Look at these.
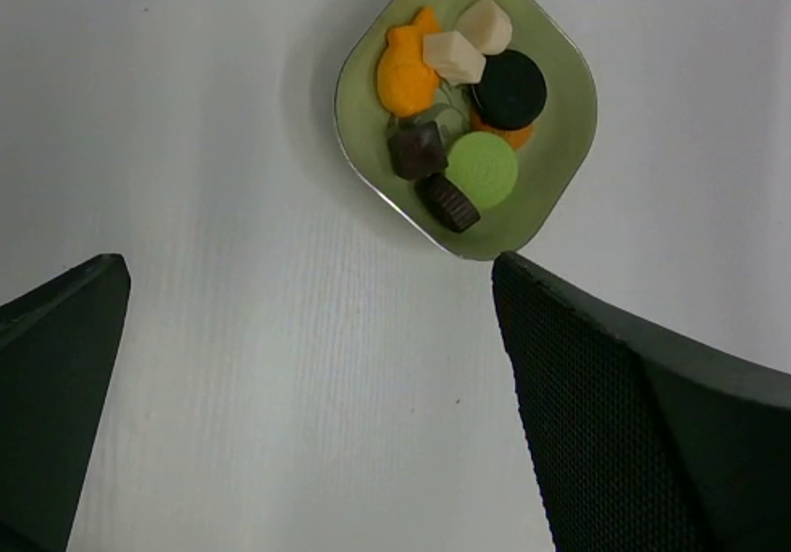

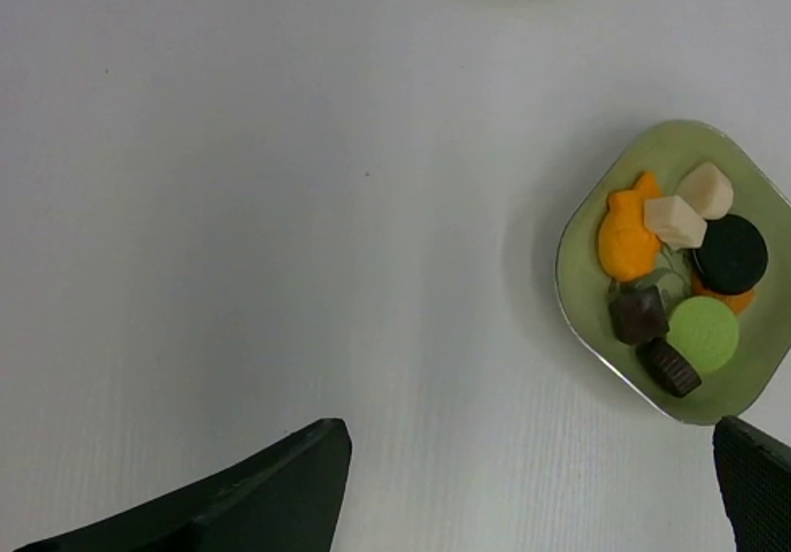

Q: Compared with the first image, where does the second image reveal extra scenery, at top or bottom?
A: Top
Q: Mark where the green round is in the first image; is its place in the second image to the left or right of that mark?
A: Right
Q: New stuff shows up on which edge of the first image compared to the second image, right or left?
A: Right
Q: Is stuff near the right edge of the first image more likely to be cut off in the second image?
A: Yes
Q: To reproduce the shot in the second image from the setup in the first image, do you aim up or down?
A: Up
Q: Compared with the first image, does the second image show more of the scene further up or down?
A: Up
